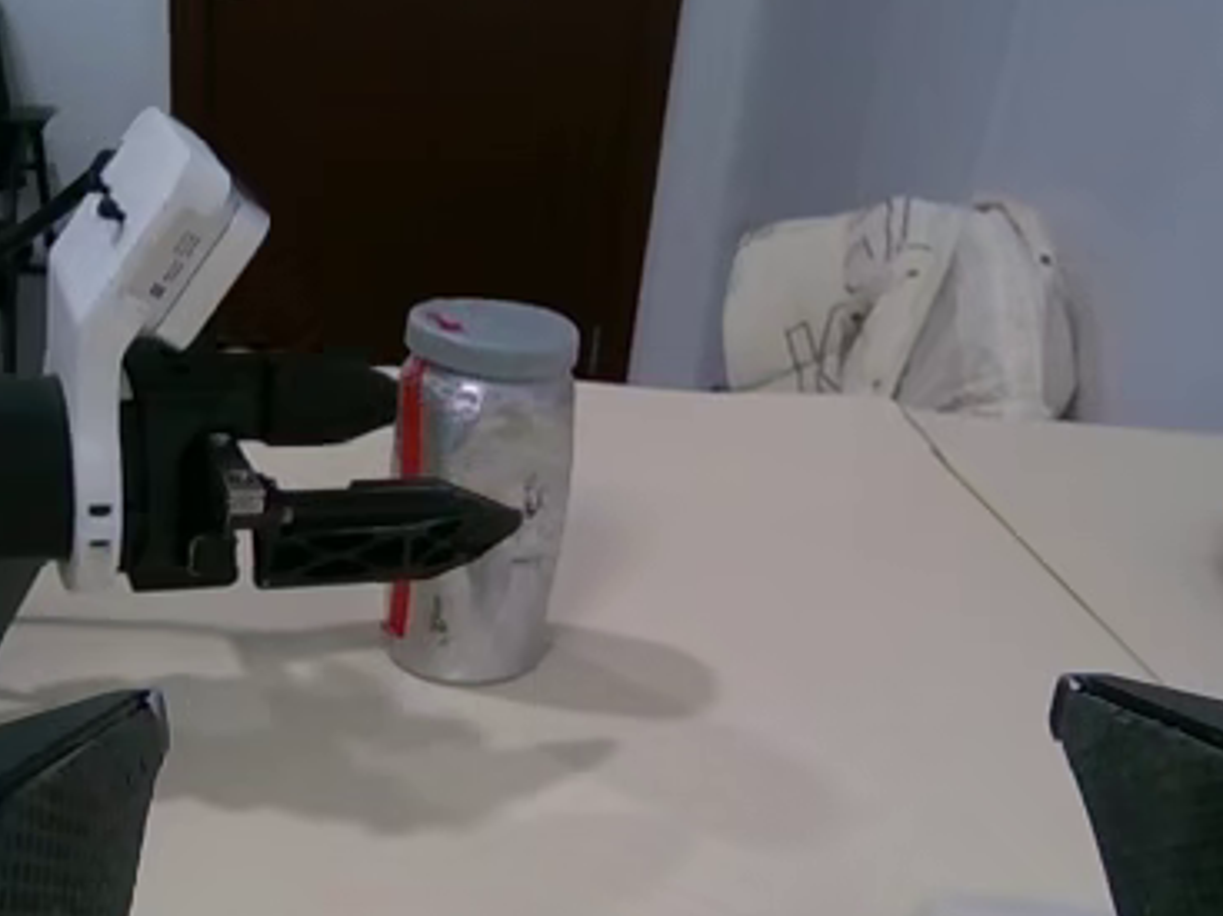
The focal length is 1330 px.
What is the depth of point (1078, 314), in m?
1.34
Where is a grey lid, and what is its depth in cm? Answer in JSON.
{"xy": [481, 338], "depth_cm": 37.4}
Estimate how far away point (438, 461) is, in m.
0.38
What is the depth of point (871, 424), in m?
0.72
